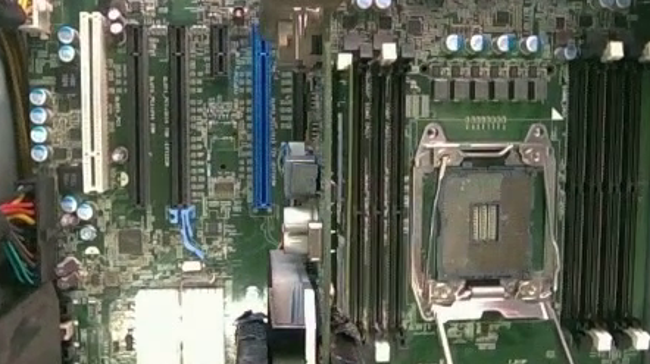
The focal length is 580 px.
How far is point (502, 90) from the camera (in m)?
0.29
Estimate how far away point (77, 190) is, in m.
0.29
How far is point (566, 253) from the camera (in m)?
0.30
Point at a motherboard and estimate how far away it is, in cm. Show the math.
Pixel: (447, 166)
Opposite edges: (32, 156), (647, 172)
Size in the image = sqrt((647 - 32)**2 + (172 - 156)**2) = 615 px
True size ~ 31.6 cm
Depth = focal length * true size / size in the image = 580 * 31.6 / 615 = 29.8 cm
